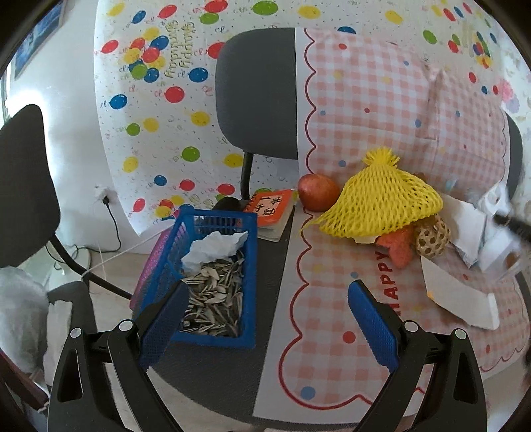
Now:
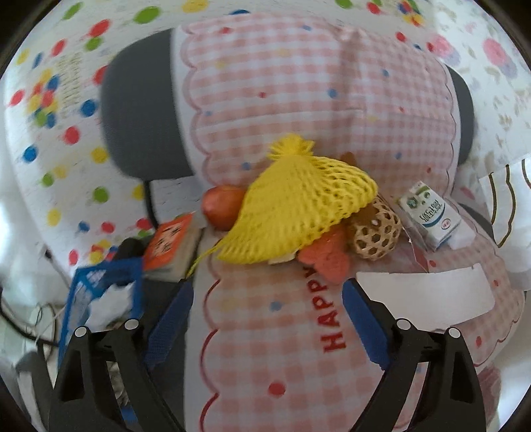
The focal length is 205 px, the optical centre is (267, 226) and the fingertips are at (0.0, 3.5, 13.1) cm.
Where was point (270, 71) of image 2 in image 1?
[375, 92]
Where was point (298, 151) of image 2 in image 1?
[387, 162]
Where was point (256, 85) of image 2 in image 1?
[363, 101]
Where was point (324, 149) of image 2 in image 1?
[403, 165]
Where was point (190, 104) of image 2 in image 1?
[308, 101]
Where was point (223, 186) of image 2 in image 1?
[318, 174]
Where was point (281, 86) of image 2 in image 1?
[381, 107]
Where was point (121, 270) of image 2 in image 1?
[233, 221]
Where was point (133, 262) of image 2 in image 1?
[246, 215]
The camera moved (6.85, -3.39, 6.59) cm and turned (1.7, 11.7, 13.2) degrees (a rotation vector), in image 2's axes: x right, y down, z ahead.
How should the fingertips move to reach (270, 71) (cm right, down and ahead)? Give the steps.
Same point in image 1: (375, 92)
Lens distortion: too large to triangulate
Estimated depth ≈ 22.6 cm
Right of the camera ≈ 0.4 cm
Down from the camera ≈ -21.5 cm
Offset = (right, down, depth) − fingertips = (0.4, -21.5, 22.6) − (0.0, 3.5, 13.1) = (0.4, -25.0, 9.5) cm
Between the fingers? no
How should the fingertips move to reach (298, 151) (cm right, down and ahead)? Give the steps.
Same point in image 1: (387, 162)
Lens distortion: too large to triangulate
Estimated depth ≈ 25.0 cm
Right of the camera ≈ 4.0 cm
Down from the camera ≈ -9.7 cm
Offset = (right, down, depth) − fingertips = (4.0, -9.7, 25.0) − (0.0, 3.5, 13.1) = (4.0, -13.2, 11.9) cm
Between the fingers? no
